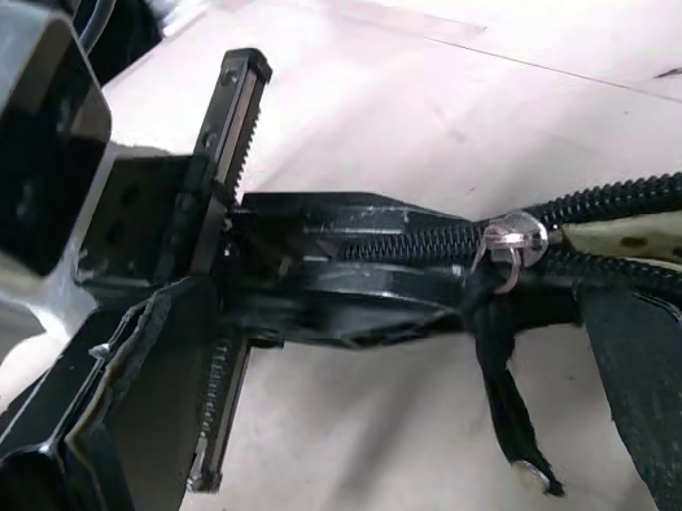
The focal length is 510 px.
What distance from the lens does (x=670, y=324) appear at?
0.227ft

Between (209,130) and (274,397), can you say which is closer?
(209,130)

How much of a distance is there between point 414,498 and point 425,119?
182mm

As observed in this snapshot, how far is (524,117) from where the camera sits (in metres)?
0.24

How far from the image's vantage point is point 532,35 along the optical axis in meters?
0.28

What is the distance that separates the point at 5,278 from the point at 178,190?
0.04m

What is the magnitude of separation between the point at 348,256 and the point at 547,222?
0.155 ft

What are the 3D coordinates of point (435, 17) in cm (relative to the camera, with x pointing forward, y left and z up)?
(33.2, -6.3, 15.9)

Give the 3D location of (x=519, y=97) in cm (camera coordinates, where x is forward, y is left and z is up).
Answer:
(24.9, -8.9, 7.8)

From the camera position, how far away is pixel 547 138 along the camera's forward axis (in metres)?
0.23

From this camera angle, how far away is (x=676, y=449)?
6.9 cm

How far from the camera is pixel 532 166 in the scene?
0.725 ft

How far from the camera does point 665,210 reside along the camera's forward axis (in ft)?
0.27

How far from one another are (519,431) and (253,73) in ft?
0.39

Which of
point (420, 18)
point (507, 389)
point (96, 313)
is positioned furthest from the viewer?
point (420, 18)

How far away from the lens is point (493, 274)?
98 mm

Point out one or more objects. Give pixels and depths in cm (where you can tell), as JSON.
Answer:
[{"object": "silver zipper slider", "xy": [505, 240], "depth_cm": 9.2}, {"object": "black pull cord", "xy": [510, 404]}]
